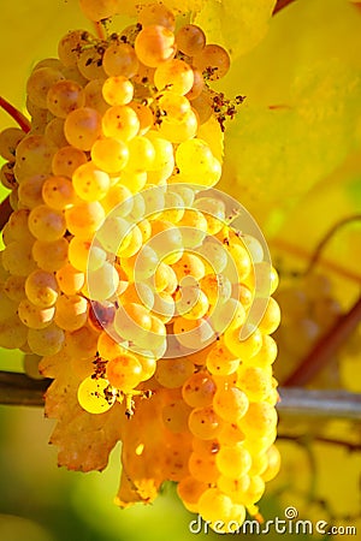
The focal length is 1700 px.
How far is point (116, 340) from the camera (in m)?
0.60
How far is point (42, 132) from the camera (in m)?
0.61
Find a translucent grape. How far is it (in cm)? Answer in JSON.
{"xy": [82, 128], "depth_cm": 58.4}
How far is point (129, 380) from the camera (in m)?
0.59
